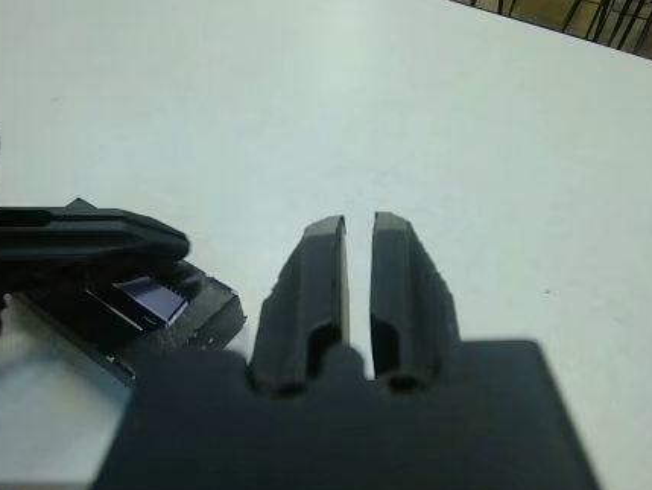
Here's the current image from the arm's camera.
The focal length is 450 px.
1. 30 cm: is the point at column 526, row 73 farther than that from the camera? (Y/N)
Y.
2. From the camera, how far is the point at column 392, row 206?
Roughly 29.5 cm from the viewpoint.
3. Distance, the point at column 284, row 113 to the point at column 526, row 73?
About 26.3 cm, straight-line.
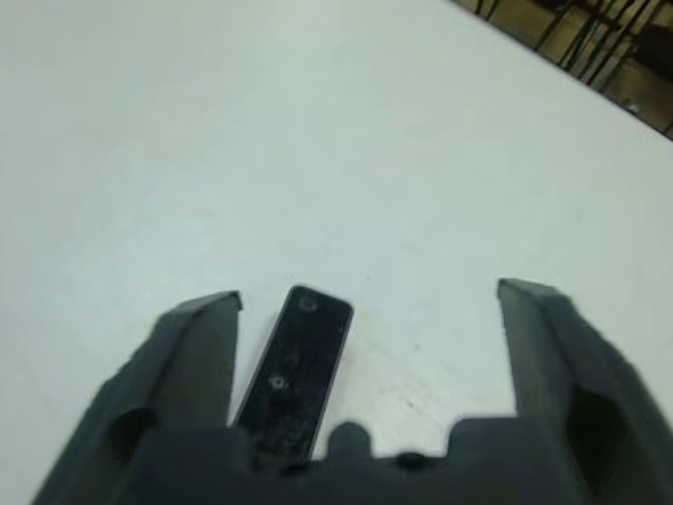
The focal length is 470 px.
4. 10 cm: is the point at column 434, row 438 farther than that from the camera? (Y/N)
Y.
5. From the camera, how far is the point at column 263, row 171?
Roughly 26.2 cm from the viewpoint.
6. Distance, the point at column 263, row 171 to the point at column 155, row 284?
About 9.4 cm, straight-line.
